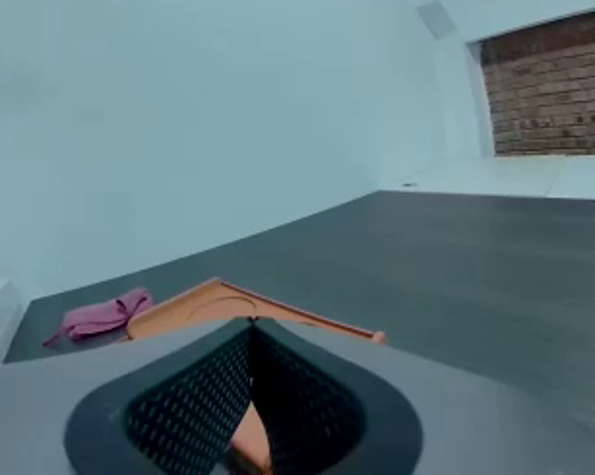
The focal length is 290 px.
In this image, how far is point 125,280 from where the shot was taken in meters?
0.621

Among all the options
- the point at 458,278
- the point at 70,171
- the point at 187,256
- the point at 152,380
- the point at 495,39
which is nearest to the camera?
the point at 152,380

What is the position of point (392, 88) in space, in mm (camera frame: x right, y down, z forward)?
(401, -589, 1081)

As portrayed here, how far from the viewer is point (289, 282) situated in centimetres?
52.9

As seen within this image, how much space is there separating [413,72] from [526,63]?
2.055 feet

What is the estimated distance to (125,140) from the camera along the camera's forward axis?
58.2cm

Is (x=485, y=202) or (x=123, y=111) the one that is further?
(x=485, y=202)

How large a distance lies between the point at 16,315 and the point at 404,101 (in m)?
1.430

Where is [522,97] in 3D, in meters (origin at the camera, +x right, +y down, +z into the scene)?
(1.160, -0.639, 1.208)

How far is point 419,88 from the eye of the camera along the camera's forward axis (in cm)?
119.2

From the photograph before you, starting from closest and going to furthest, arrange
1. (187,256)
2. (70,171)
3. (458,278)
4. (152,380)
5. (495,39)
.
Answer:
(152,380) < (458,278) < (70,171) < (187,256) < (495,39)

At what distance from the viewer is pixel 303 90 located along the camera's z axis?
2.747 ft

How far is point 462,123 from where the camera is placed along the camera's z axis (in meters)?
1.331

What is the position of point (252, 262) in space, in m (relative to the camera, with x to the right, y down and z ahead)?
(-0.095, 0.056, 0.637)

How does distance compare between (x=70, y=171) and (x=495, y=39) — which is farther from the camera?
(x=495, y=39)

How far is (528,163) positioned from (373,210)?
774 mm

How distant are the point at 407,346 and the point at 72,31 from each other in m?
0.860

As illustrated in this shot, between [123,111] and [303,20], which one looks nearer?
[123,111]

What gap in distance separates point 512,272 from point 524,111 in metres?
1.335

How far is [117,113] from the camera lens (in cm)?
55.6

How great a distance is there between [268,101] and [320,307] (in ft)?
1.979

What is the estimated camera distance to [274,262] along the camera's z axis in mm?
621

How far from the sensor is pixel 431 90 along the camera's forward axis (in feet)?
4.108
